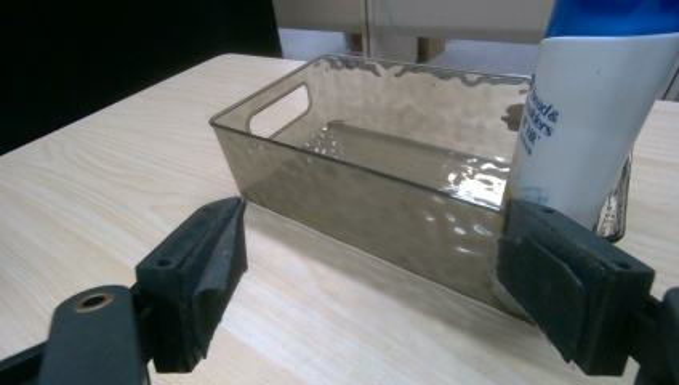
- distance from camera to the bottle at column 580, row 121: 12 cm.
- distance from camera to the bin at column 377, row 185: 19 cm.
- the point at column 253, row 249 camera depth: 26 cm.
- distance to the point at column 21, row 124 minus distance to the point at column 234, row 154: 48 cm.
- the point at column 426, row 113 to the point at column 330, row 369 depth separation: 14 cm.
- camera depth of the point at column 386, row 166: 32 cm.
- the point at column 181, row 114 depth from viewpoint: 46 cm.
